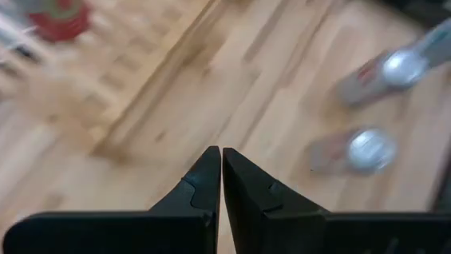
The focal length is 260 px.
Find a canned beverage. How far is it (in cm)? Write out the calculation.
Position in the image: (359, 150)
Edges: (352, 129), (352, 170)
Span in pixels = 170 − 129 = 41 px
Real span ≈ 5.4 cm
Depth = focal length × real span ÷ span in pixels = 260 × 5.4 ÷ 41 = 34.2 cm
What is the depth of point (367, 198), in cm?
43.5
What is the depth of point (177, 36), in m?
0.302
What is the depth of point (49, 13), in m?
0.237
